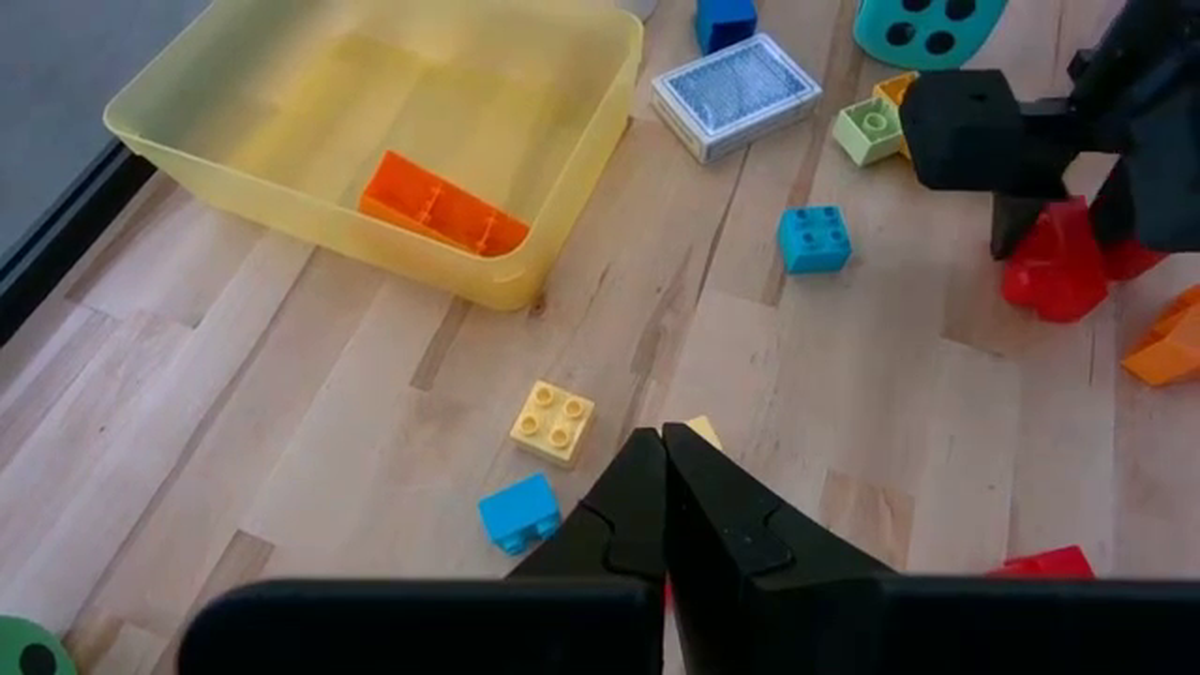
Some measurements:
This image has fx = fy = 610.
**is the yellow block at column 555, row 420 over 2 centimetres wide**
yes

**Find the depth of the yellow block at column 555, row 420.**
approx. 29.5 centimetres

